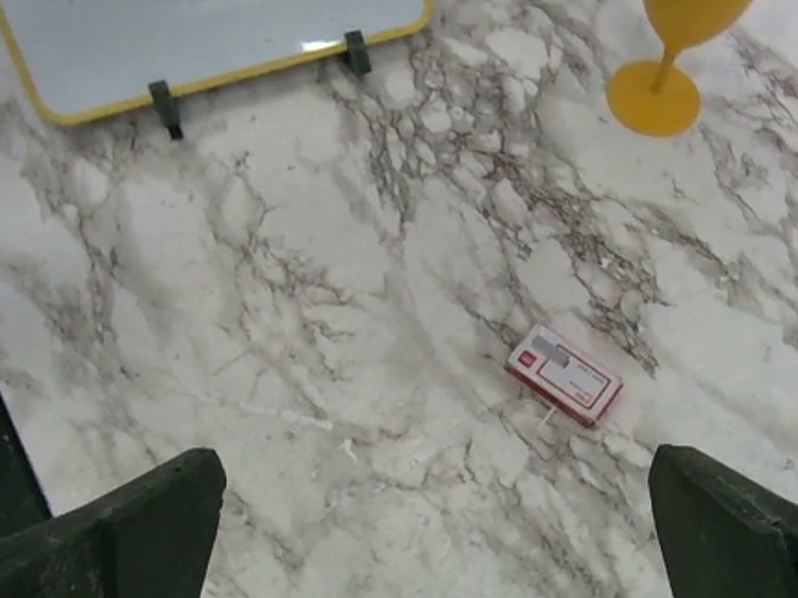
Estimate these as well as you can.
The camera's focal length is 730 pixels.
Counting only the direction the gripper points, the small red-and-white card is ahead of the jaw tips by 22 cm.
The left/right gap between the gripper fingers and the small red-and-white card measures 7 cm right.
